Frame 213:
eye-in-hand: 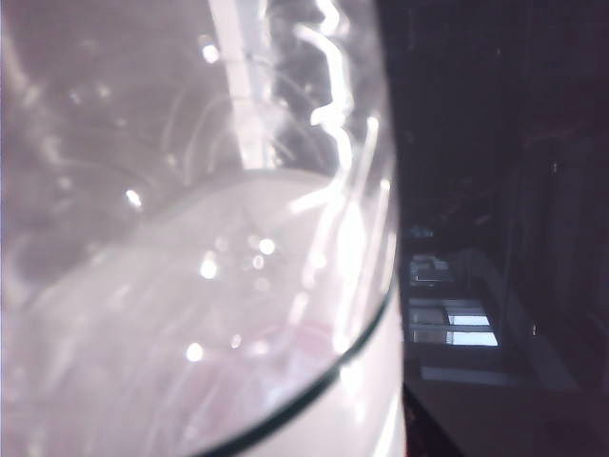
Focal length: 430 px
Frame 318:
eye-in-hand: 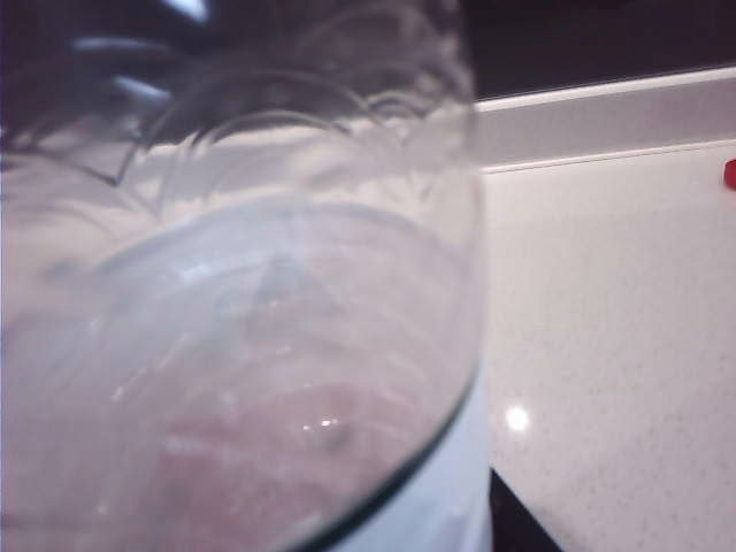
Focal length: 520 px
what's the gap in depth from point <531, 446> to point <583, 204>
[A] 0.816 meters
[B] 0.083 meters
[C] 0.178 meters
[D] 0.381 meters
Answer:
C
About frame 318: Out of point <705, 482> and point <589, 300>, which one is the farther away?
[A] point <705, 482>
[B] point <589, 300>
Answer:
B
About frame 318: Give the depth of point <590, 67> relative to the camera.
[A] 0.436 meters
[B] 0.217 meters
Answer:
A
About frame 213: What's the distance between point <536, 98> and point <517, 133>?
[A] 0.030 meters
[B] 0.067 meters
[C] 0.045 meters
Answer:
A
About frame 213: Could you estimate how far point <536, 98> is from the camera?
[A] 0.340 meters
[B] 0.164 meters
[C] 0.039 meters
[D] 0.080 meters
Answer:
A
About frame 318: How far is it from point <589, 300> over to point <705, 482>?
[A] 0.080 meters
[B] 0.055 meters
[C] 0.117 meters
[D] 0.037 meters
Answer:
C
